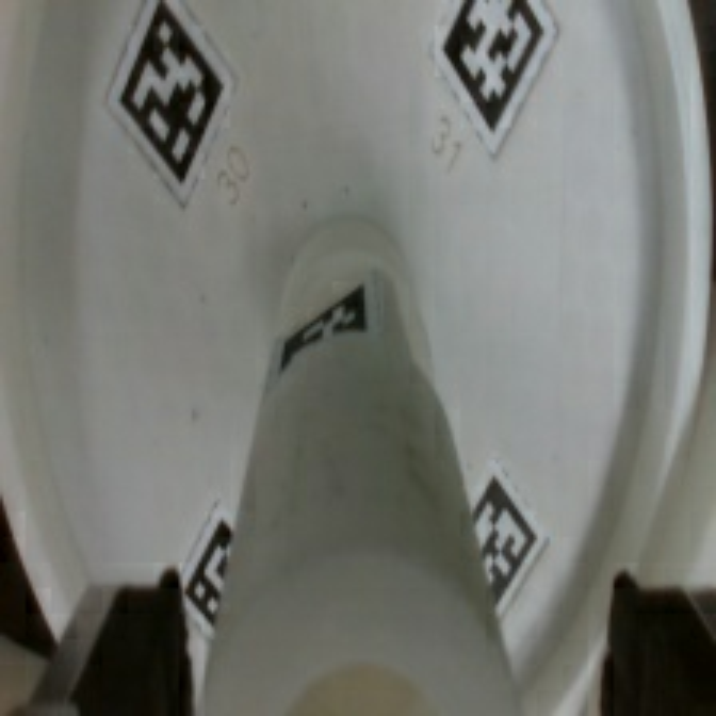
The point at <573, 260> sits 153 millimetres from the camera.
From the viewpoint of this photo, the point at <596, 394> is 161 millimetres away.
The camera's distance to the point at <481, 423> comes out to 162 millimetres.
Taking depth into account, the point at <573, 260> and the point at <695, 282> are 32 millimetres apart.
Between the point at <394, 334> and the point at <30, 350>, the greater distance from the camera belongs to the point at <30, 350>.
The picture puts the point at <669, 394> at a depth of 153 millimetres.
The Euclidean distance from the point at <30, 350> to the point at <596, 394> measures 172 millimetres.
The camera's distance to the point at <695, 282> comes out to 144 millimetres.
